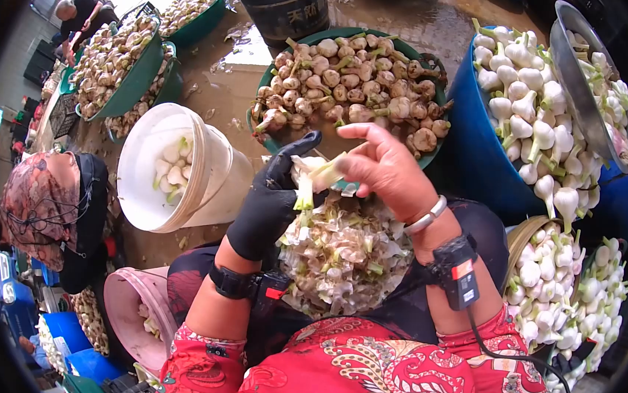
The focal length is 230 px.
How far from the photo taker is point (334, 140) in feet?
1.94

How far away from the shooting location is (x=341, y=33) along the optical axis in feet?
1.97

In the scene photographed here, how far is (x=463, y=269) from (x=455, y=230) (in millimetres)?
53

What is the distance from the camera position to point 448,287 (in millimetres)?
172

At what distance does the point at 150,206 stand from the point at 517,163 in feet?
3.08

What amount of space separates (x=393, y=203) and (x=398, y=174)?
2.9 centimetres

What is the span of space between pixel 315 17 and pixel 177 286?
0.92 metres

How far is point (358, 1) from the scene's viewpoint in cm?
77.8

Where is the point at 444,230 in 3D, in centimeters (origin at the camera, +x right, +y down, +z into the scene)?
(13.0, 3.5, 20.0)

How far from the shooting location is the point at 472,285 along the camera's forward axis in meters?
0.16

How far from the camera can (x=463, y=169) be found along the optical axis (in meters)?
0.50

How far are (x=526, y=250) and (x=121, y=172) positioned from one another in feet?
3.10

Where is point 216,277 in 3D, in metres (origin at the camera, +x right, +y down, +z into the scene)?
(-0.120, 0.100, 0.249)

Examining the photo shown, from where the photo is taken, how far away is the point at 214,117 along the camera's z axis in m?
0.85

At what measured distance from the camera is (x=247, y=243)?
9.71 inches

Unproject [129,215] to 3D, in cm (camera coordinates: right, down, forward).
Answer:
(-45.8, 5.1, 42.3)

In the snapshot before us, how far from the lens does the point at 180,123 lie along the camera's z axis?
21.39 inches

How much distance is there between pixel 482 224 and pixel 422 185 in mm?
139
